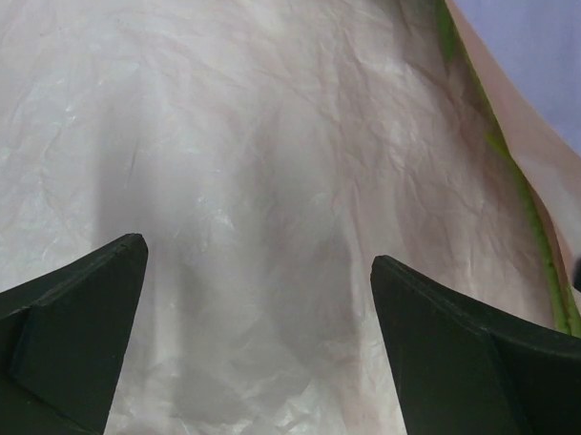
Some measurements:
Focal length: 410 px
Where should a robot be, right or left of the tall green rose stem at (568,320), to push it away from the side edge of the picture it's nearest?
[A] left
[B] right

B

To turn away from the tall green rose stem at (568,320), should the wrist camera pan right or left?
[A] right
[B] left

B

